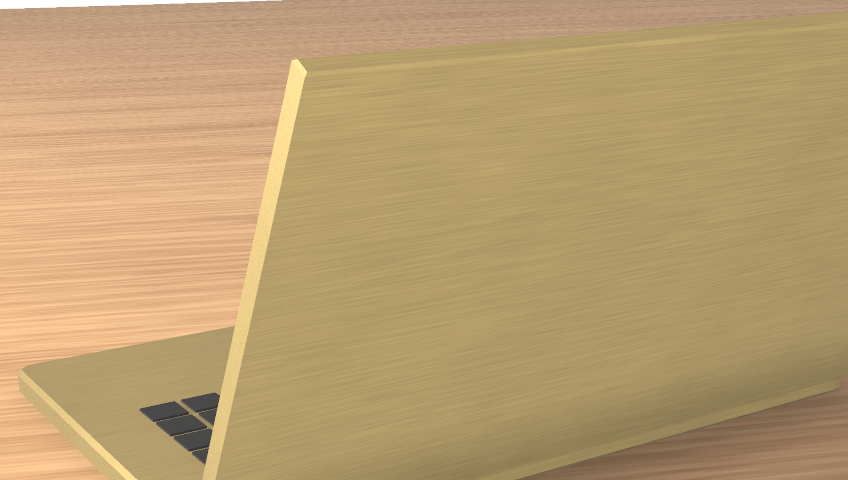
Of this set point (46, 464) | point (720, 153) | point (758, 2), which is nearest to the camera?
point (720, 153)

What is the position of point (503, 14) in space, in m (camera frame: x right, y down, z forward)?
(0.144, -0.408, 2.528)

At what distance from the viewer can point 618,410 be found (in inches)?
21.83

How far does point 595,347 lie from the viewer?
1.688 ft

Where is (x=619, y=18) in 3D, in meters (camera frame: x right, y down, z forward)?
(0.338, -0.383, 2.418)

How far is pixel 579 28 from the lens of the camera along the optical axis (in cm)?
226.2

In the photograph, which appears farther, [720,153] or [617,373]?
[617,373]

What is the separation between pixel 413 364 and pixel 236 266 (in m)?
0.421

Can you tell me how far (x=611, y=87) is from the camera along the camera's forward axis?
1.380 feet

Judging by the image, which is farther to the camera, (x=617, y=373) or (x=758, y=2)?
(x=758, y=2)

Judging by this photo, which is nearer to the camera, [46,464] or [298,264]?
[298,264]

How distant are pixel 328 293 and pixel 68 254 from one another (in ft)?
1.726

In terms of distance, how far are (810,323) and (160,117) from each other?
3.197 ft

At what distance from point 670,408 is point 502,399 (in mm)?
101

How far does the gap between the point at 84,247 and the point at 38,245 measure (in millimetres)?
33

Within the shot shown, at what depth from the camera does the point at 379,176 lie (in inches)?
15.59

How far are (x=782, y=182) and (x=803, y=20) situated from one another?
71mm

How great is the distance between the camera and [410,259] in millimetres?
427

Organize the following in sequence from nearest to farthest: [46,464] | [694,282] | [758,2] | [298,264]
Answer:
[298,264], [694,282], [46,464], [758,2]

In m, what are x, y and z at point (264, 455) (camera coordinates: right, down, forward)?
(-0.052, 0.070, 0.457)

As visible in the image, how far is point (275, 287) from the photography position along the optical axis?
40.5cm

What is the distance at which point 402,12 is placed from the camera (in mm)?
2600

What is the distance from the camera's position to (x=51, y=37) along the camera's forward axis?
2255mm
